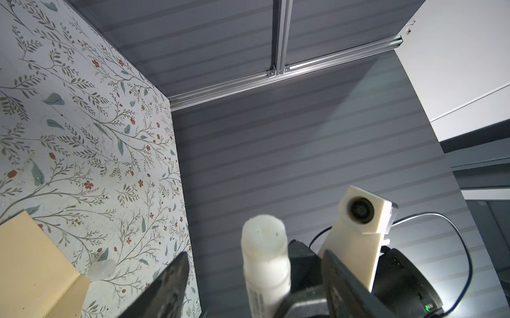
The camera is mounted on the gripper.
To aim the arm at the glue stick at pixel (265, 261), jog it 0.5 cm right and 1.3 cm up.
